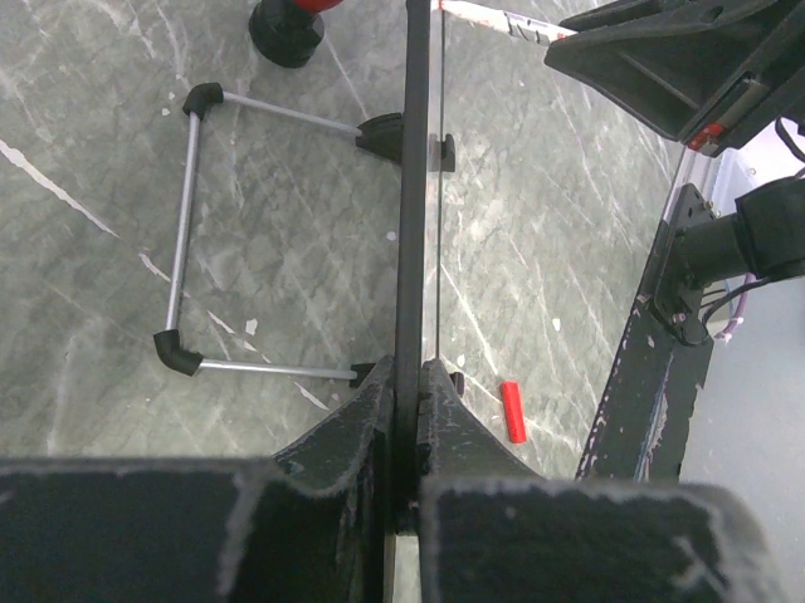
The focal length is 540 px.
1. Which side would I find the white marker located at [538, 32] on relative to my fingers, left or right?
Right
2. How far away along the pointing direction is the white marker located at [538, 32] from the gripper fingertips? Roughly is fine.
19 centimetres
